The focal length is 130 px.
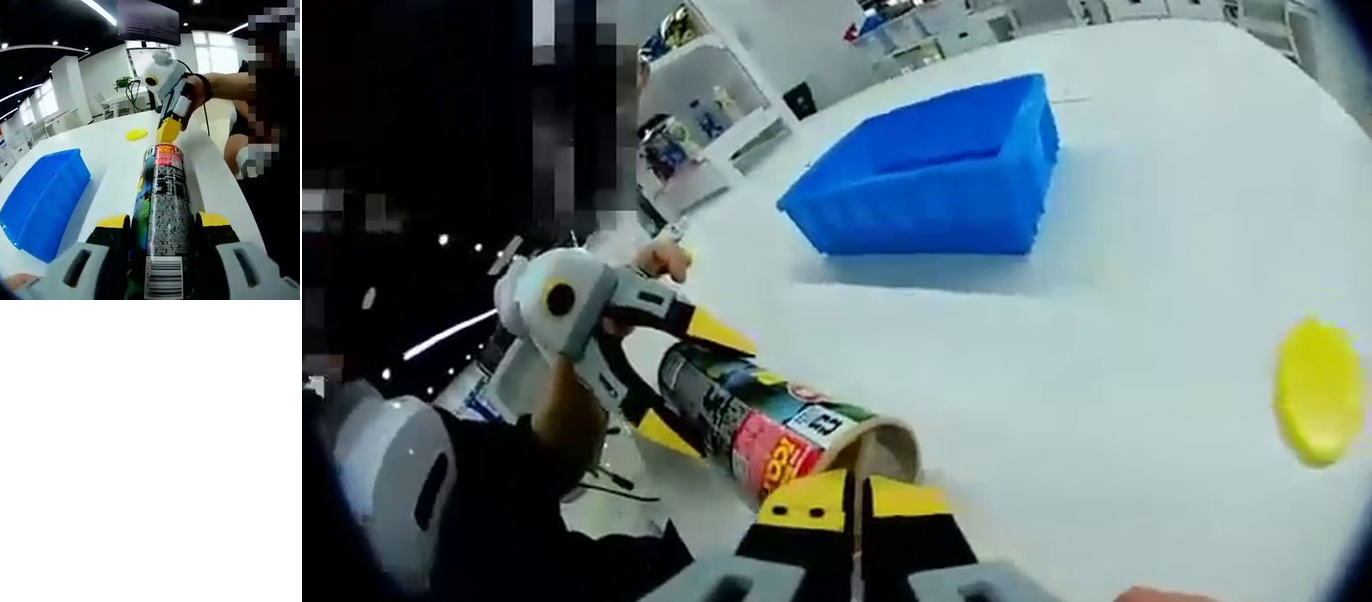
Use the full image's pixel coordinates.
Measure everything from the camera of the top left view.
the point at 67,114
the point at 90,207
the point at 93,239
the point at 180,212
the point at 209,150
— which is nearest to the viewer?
the point at 93,239

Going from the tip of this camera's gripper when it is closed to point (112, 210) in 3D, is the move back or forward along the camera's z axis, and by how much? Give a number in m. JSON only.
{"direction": "forward", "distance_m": 0.068}

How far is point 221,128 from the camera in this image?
78.49 inches

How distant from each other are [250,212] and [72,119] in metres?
4.201

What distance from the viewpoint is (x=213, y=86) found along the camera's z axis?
25.2 cm

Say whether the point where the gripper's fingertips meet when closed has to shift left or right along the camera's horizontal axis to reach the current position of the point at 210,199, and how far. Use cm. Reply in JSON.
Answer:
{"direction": "right", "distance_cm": 8.0}

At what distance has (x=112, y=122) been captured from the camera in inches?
24.69

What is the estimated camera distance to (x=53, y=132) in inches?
90.68

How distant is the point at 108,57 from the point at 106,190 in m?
5.030

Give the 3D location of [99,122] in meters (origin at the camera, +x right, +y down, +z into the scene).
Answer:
(-0.290, -0.153, 0.696)

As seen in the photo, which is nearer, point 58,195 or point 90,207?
point 58,195

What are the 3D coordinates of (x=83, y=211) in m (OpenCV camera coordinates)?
(-0.121, 0.108, 0.194)

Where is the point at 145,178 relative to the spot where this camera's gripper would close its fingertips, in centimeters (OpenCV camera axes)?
(-1.4, -2.4, 1.1)

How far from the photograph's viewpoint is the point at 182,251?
6.6 centimetres

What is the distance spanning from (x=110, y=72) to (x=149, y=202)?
493.4 cm

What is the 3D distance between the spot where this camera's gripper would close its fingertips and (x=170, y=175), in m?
0.030

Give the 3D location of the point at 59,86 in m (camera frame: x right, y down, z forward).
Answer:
(-3.087, -2.108, 3.263)

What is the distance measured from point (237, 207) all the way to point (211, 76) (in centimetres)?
28.0

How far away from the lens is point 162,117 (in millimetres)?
223

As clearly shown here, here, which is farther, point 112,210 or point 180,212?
point 112,210

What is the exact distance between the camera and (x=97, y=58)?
12.172 feet

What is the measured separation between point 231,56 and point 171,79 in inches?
186.64

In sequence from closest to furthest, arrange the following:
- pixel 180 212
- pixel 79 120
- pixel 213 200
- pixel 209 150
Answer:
pixel 180 212
pixel 213 200
pixel 209 150
pixel 79 120

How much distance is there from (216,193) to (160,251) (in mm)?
148

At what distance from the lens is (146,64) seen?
757 mm

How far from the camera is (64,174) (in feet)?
0.634

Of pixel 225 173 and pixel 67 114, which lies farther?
pixel 67 114
